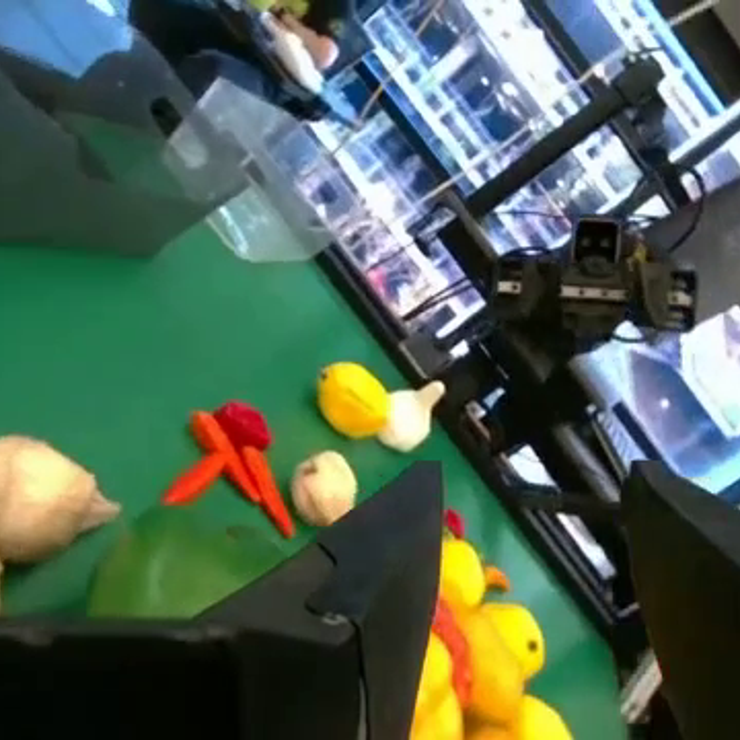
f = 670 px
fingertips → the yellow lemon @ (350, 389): 41 centimeters
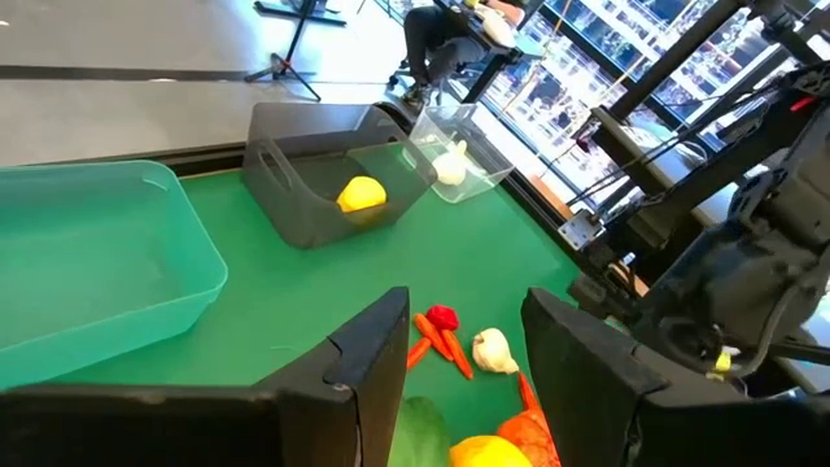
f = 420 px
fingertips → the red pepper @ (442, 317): 35 centimeters
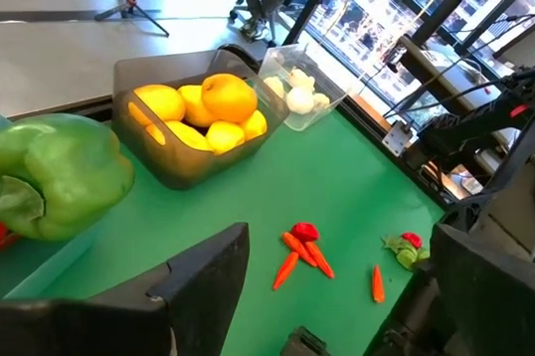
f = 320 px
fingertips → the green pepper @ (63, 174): 17 centimeters
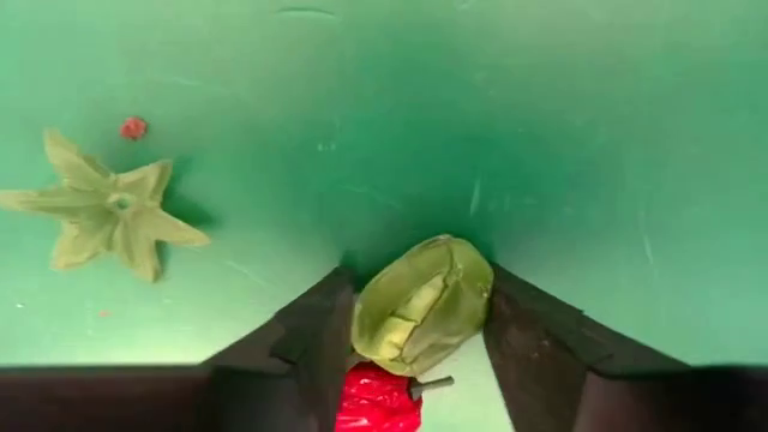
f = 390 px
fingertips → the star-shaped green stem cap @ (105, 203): 9 centimeters
